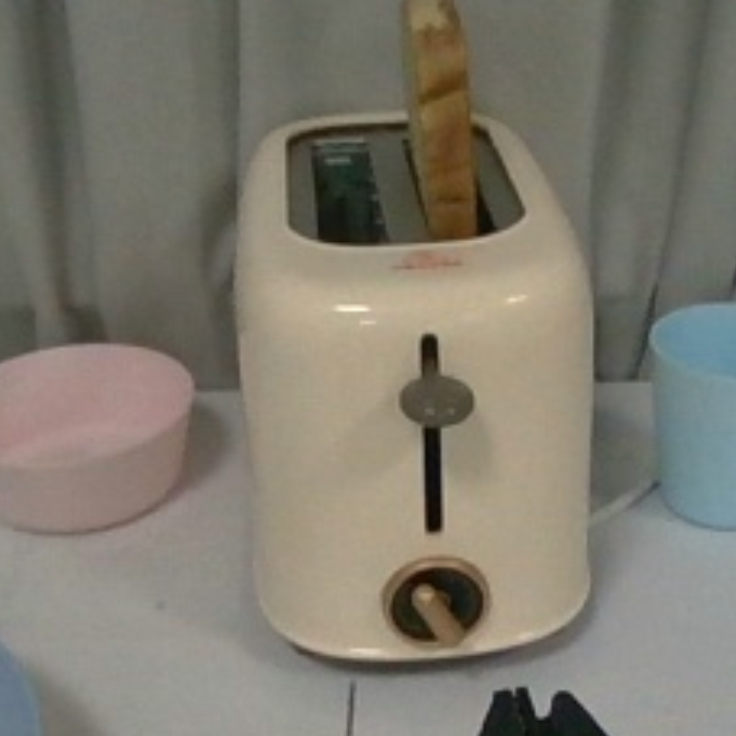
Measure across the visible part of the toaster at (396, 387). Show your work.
Physical size ≈ 12.6 cm
Endpoints: (243, 395), (593, 377)
Apparent size = √((593 − 243)² + (395 − 377)²) = 350 px
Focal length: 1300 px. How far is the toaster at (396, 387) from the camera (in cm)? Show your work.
Distance from the camera = focal length × physical size / apparent size = 1300 × 12.6 / 350 = 46.8 cm
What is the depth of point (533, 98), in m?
0.598
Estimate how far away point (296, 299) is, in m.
0.438
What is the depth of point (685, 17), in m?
0.599
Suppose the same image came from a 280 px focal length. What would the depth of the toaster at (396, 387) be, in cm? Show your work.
Distance from the camera = focal length × physical size / apparent size = 280 × 12.6 / 350 = 10.1 cm
